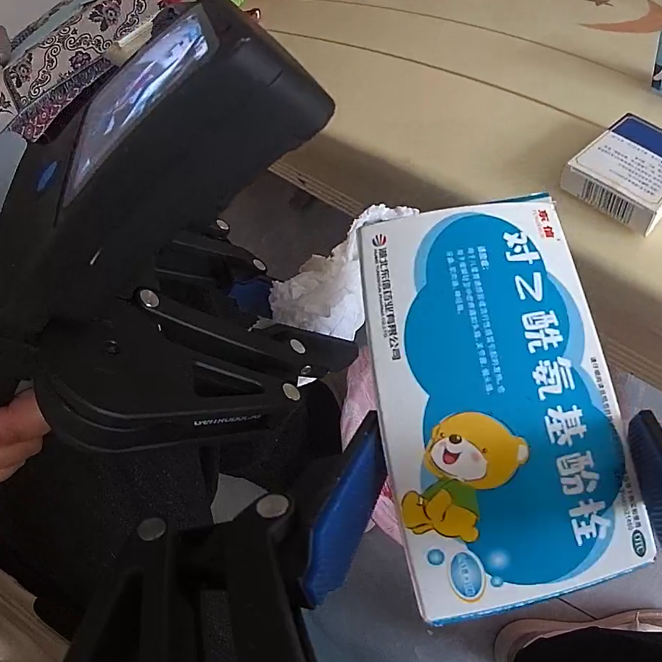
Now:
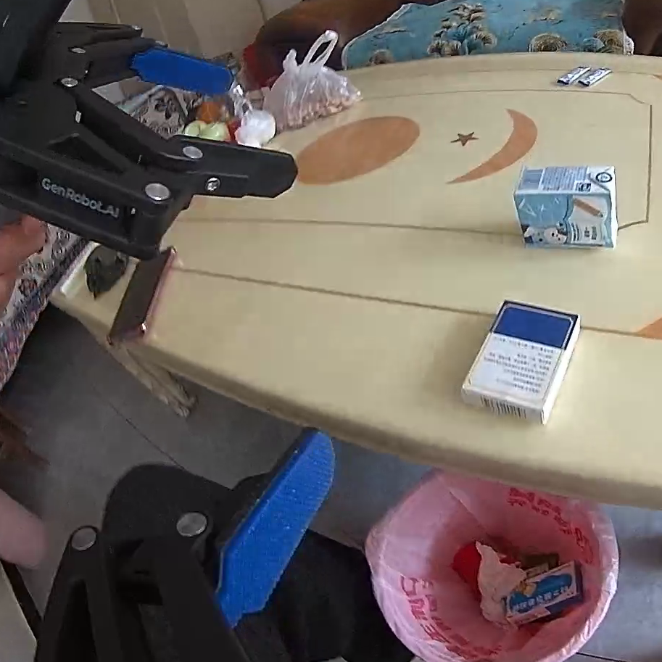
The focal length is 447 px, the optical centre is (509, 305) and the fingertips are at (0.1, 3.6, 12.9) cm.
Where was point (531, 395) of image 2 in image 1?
[645, 194]
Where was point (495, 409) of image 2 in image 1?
[597, 199]
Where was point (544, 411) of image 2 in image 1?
[654, 217]
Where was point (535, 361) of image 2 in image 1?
[653, 169]
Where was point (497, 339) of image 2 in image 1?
[615, 137]
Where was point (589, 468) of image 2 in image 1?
out of view
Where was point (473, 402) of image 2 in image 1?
[572, 188]
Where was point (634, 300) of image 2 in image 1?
out of view
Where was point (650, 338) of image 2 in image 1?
out of view
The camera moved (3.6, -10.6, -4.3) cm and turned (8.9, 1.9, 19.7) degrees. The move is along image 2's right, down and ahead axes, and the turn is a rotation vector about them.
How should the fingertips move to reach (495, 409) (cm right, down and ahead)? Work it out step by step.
Same point in image 1: (597, 199)
Lens distortion: small
Corrected for the turn = (597, 199) rotated by (-8.9, -1.9, -19.7) degrees = (552, 249)
Shift in y = 249 - 409 = -160 px
Pixels from centre = 249 - 305 = -56 px
Depth = (focal length * move down - pixels from centre * move ahead) / shift = (447 * (-10.6) - (-56) * (-4.3)) / (-160) = (-4738.2 - 240.8) / (-160) = -4979 / (-160) = 31.1 cm
Right of the camera ≈ -1.0 cm
Down from the camera ≈ 7.4 cm
From the fingertips = (right, down, depth) - fingertips = (-1.0, 7.4, 31.1) - (0.1, 3.6, 12.9) = (-1.1, 3.8, 18.2) cm
Between the fingers? no
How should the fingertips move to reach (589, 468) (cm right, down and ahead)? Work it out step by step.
Same point in image 1: out of view, so can't triangulate
Depth ≈ 28.0 cm
Right of the camera ≈ 5.4 cm
Down from the camera ≈ 10.8 cm
From the fingertips = (right, down, depth) - fingertips = (5.4, 10.8, 28.0) - (0.1, 3.6, 12.9) = (5.3, 7.2, 15.1) cm
Between the fingers? no
